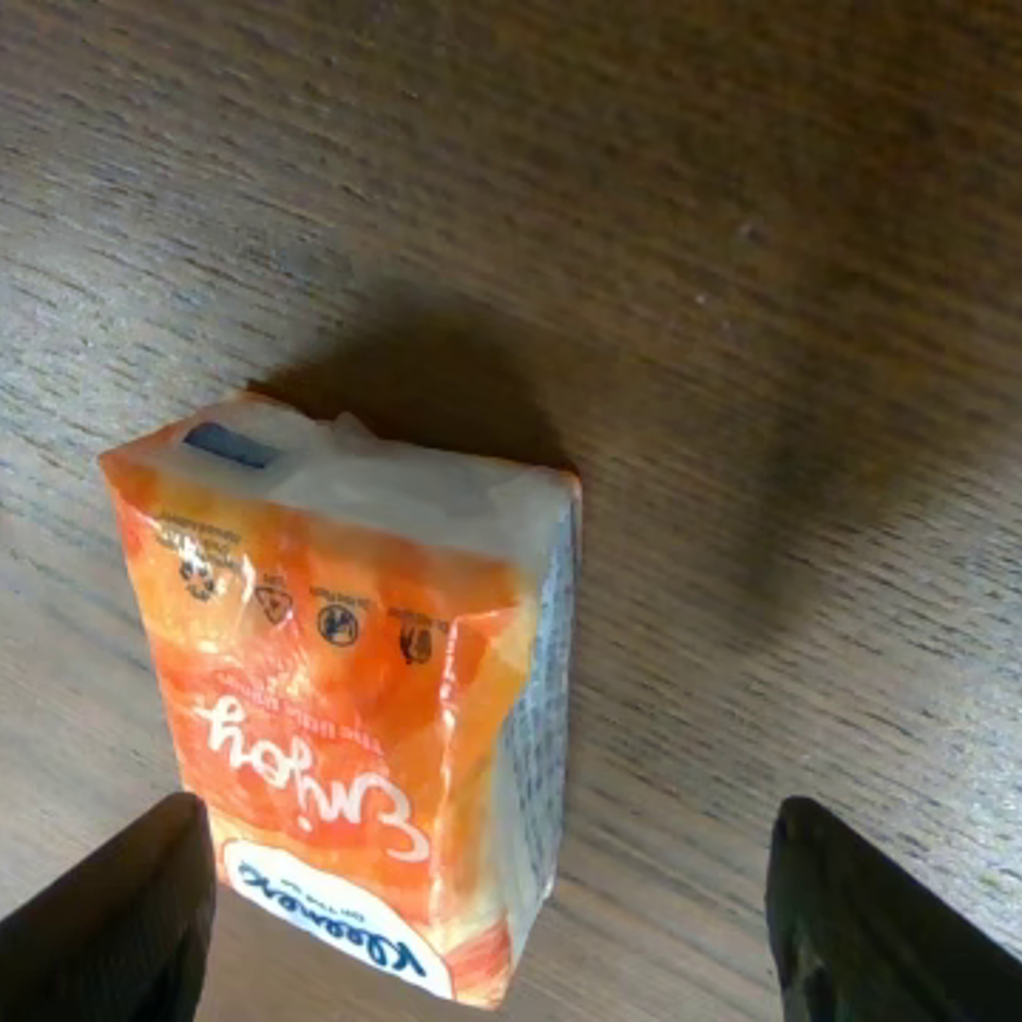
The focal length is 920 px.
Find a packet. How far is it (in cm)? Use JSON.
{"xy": [356, 563], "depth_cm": 9.1}
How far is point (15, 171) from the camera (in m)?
0.115
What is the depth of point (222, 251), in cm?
10.9
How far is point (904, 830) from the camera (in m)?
0.112
